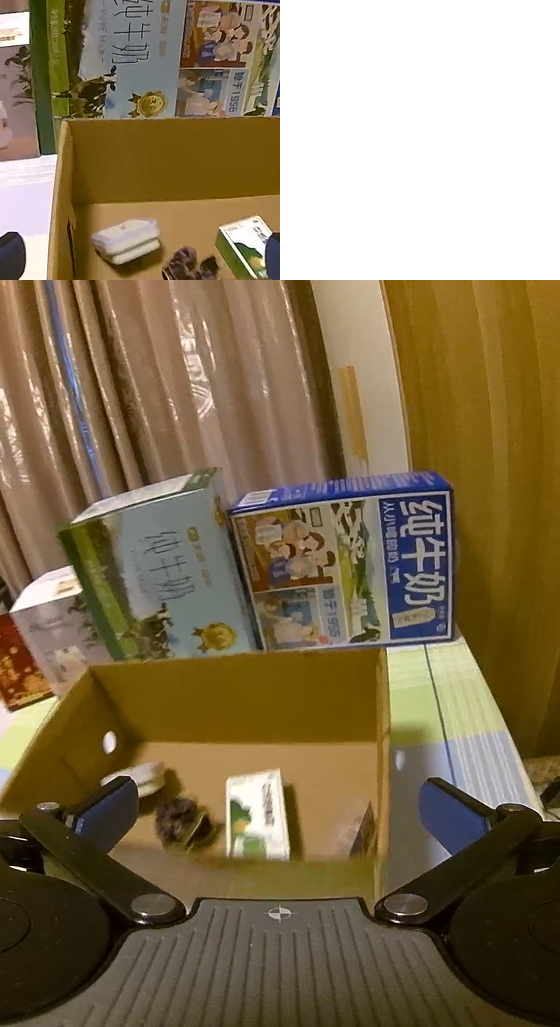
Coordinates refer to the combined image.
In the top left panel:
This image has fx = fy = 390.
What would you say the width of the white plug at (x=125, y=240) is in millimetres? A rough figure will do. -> about 43 mm
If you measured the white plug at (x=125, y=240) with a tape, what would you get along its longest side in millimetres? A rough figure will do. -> about 72 mm
